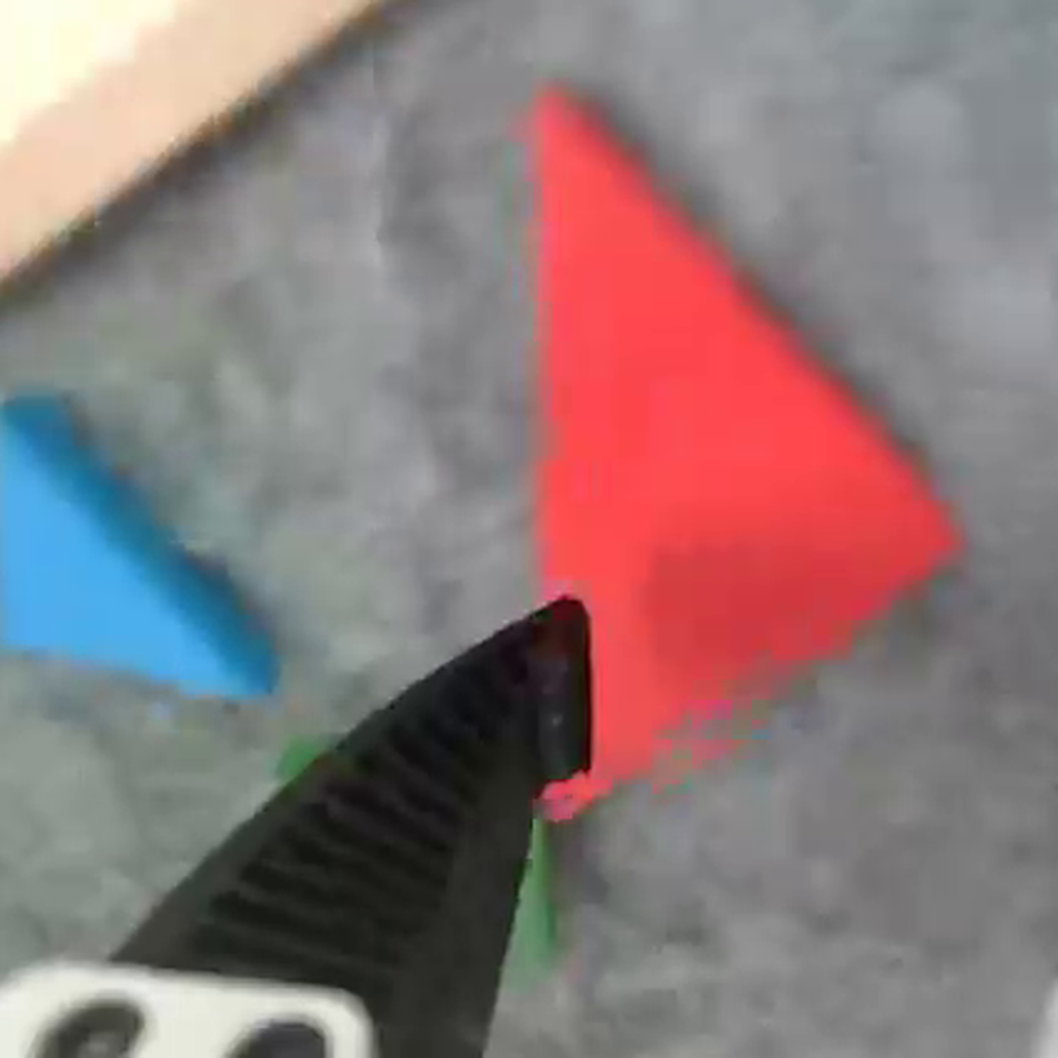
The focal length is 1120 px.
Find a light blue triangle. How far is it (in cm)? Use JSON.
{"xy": [95, 573], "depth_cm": 13.8}
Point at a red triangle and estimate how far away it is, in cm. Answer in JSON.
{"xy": [703, 489], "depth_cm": 13.7}
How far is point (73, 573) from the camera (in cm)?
13.8
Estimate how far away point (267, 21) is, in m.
0.111
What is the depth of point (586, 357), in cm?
13.0
